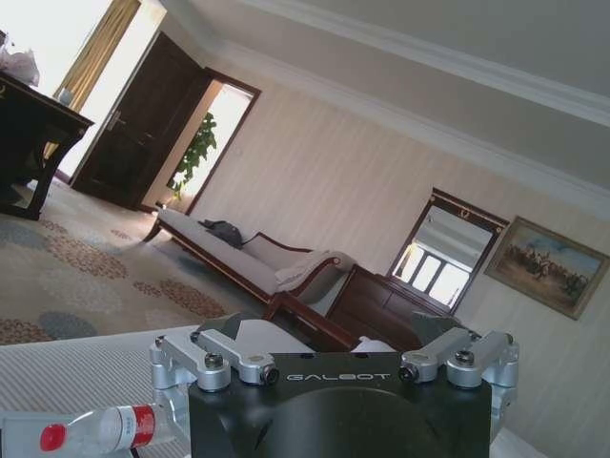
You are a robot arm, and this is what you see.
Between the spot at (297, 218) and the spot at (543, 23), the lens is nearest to the spot at (543, 23).
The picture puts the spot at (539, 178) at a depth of 3.4 meters.
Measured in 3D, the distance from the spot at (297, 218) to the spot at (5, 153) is 2.5 meters.
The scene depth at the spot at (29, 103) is 2.3 meters.
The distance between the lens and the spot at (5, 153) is 2.5 meters.
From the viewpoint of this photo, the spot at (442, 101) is 3.2 meters away.
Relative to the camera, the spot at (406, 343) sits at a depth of 3.1 meters.
